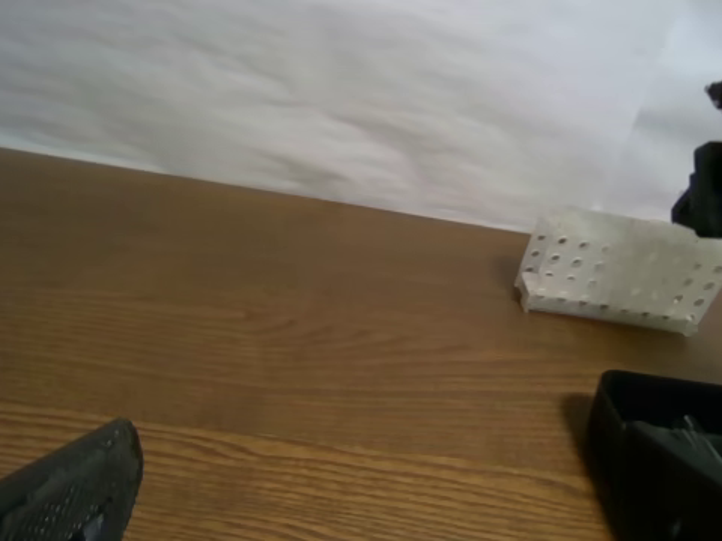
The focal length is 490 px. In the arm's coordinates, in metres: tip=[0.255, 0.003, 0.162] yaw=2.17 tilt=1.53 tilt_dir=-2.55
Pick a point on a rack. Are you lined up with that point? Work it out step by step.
Rack: pixel (624, 271)
Spot straight below the gripper: below the image
Offset right in the image ~ 0.239 m
Offset up in the image ~ 0.357 m
Image right, in the arm's axes = (cos(yaw), sin(yaw)) = (cos(2.17), sin(2.17)) = (-0.564, 0.826)
Image up, in the arm's axes = (-sin(yaw), cos(yaw)) = (-0.826, -0.564)
Move = offset right * image right + offset up * image up = 0.239 * (-0.564, 0.826) + 0.357 * (-0.826, -0.564) = (-0.430, -0.004) m
New position = tip + move = (0.255, 0.003) + (-0.430, -0.004) = (-0.175, -0.001) m
Length of the move = sqrt((-0.430)**2 + (-0.004)**2) = 0.430 m
Lined up (within 0.02 m)? 0.430 >= 0.02, so no
